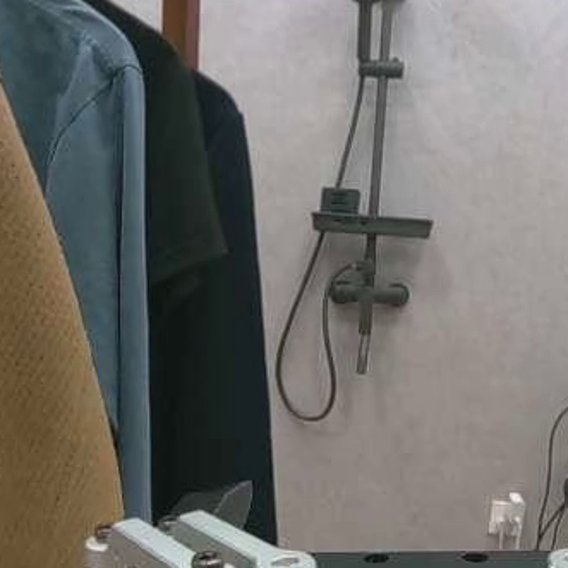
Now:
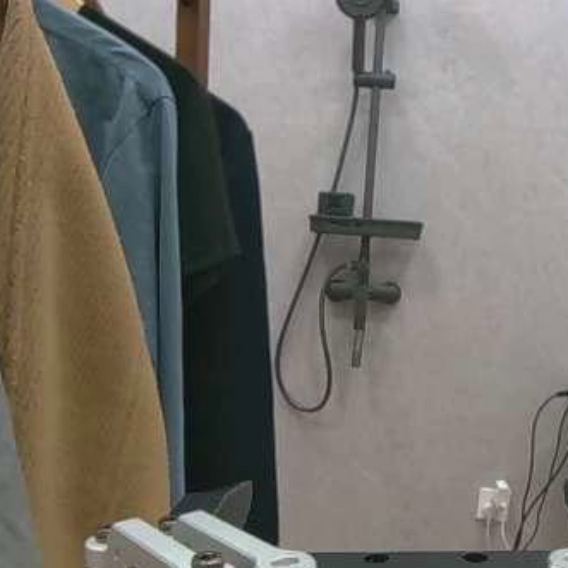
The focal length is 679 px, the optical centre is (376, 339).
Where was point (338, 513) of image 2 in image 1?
[343, 528]
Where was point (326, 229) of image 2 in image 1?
[330, 227]
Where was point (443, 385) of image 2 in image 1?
[453, 392]
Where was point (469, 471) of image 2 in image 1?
[482, 484]
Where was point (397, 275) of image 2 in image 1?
[405, 276]
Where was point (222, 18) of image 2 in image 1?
[219, 4]
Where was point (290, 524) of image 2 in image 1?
[289, 531]
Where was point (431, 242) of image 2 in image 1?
[441, 241]
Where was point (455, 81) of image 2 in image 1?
[466, 70]
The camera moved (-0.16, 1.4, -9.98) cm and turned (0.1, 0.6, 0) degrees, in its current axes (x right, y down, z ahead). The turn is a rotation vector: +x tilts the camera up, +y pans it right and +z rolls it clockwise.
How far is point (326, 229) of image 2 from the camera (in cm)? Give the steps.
Match in image 1: (330, 227)
Lens distortion: small
With the camera's turn undone = (330, 227) rotated by (-0.1, -0.6, 0) degrees = (323, 228)
Parallax in x = 323 − 326 = -3 px, too small to triangulate
Depth by eye ≈ 166.4 cm
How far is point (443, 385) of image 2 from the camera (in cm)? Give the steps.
Match in image 1: (453, 392)
Lens distortion: small
With the camera's turn undone = (453, 392) rotated by (-0.1, -0.6, 0) degrees = (446, 393)
Parallax in y = 393 − 385 = 8 px, too small to triangulate
Depth by eye ≈ 183.2 cm
